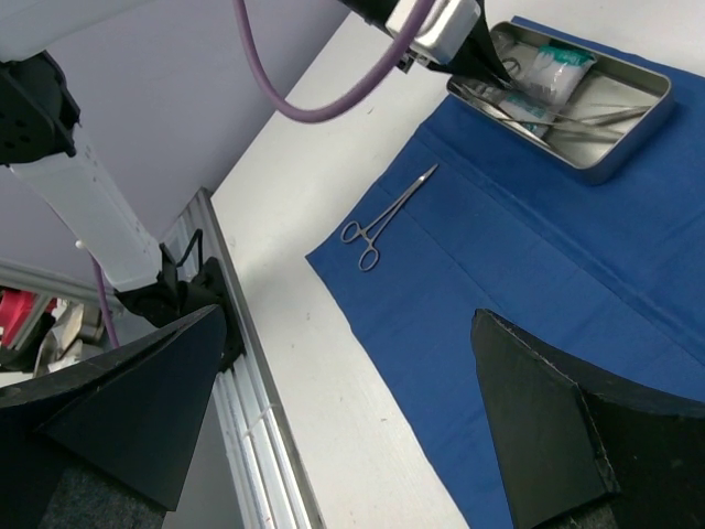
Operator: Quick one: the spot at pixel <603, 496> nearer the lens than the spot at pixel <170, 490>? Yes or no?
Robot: yes
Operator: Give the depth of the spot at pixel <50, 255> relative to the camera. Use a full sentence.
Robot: The distance from the camera to the spot at pixel <50, 255> is 782 mm.
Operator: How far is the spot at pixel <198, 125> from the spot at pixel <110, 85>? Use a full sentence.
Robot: Taking depth into account, the spot at pixel <198, 125> and the spot at pixel <110, 85> are 143 mm apart.
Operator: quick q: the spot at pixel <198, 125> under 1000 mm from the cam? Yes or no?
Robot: yes
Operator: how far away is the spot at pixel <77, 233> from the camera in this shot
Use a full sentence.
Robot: The range from the camera to the spot at pixel <77, 233> is 448 mm.
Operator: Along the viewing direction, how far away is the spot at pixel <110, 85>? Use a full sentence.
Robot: The spot at pixel <110, 85> sits 663 mm from the camera.
